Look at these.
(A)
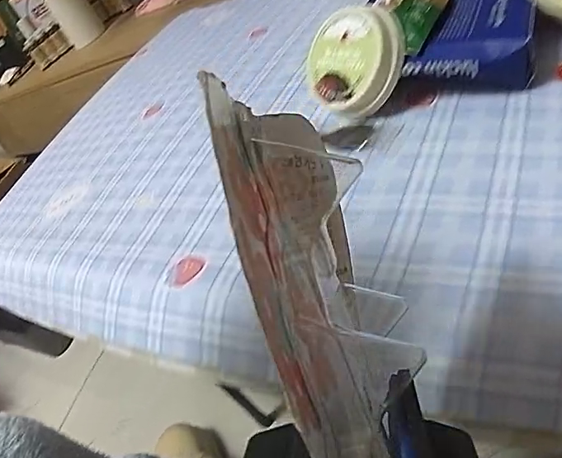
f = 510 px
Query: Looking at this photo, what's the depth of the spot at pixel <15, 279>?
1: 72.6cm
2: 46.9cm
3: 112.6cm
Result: 2
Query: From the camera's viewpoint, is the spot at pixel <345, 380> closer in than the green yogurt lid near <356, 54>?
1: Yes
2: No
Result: 1
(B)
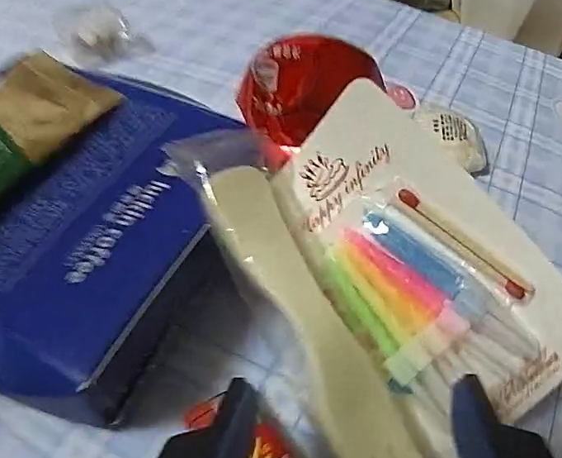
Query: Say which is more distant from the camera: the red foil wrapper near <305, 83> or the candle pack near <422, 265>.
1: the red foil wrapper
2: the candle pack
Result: 1
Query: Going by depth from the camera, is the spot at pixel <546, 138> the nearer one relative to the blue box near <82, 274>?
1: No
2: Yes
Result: 1
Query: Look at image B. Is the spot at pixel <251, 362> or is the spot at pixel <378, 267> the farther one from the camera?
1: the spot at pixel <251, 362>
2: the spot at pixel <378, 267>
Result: 1
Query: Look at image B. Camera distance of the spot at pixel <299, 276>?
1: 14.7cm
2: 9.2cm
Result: 1
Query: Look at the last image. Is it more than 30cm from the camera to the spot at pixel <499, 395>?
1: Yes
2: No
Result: 2
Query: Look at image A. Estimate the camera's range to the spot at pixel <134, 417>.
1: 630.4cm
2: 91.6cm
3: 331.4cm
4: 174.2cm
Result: 2
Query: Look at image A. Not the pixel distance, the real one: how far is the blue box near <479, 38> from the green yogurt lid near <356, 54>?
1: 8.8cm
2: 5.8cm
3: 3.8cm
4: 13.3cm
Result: 1
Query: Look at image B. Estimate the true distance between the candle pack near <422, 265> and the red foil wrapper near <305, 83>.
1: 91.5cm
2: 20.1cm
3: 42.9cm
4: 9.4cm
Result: 4
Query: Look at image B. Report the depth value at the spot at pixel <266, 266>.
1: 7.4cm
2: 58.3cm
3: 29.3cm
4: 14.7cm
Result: 4
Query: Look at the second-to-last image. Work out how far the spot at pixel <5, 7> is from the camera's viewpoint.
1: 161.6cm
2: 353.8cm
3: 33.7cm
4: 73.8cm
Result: 1
